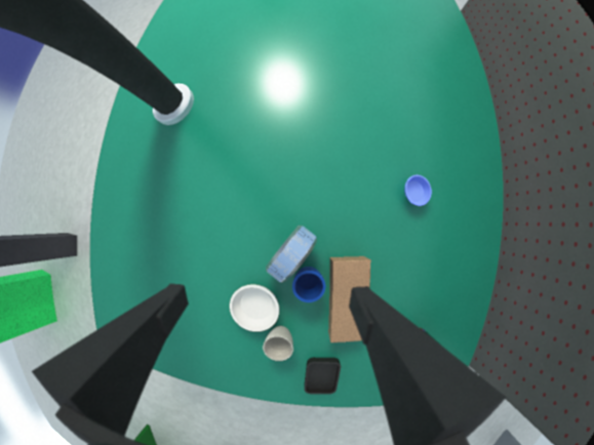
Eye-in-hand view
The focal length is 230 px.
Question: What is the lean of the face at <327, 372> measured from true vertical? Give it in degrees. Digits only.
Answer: 90

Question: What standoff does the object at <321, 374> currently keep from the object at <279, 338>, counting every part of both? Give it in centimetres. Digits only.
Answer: 5.3

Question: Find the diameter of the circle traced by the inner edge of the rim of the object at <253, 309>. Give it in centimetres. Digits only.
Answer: 7.6

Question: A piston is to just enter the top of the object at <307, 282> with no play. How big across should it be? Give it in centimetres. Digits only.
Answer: 4.1

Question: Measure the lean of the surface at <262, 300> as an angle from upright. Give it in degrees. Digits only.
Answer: 90

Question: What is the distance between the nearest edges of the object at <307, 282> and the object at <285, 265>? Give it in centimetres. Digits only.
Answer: 0.8

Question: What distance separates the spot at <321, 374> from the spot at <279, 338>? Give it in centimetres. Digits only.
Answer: 11.6

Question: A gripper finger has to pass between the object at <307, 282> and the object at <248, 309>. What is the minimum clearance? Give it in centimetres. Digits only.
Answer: 3.5

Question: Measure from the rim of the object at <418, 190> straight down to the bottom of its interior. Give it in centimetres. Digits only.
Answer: 1.6

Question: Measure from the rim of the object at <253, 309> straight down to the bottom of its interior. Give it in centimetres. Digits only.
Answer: 2.1

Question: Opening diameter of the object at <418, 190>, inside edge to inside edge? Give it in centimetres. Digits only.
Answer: 4.8

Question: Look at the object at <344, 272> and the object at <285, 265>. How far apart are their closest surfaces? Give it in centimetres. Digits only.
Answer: 3.8

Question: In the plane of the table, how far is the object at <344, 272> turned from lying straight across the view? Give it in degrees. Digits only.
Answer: 89

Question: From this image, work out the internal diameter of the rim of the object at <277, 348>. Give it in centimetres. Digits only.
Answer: 4.5

